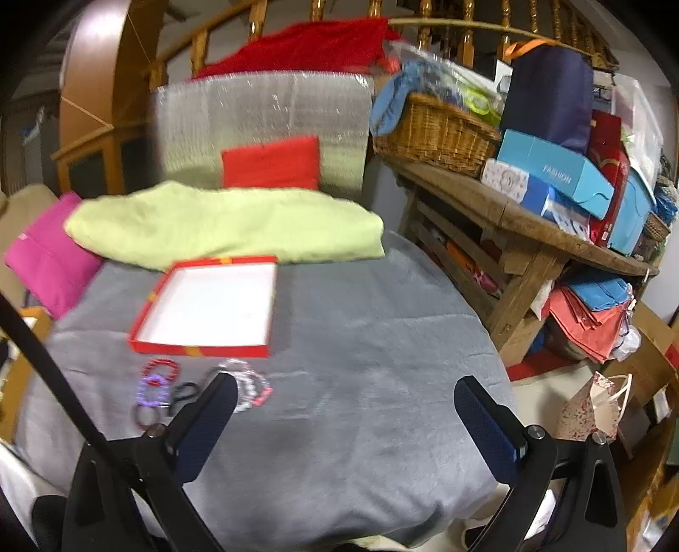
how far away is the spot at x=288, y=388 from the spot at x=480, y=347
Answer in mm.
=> About 379mm.
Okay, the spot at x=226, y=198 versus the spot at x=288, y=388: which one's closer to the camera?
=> The spot at x=288, y=388.
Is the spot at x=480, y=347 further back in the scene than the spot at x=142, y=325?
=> Yes.
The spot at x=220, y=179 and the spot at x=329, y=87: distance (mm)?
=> About 625mm.
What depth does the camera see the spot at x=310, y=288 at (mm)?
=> About 556mm.
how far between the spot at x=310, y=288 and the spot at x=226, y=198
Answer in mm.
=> About 487mm.
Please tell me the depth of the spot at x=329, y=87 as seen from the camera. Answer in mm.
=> About 800mm.
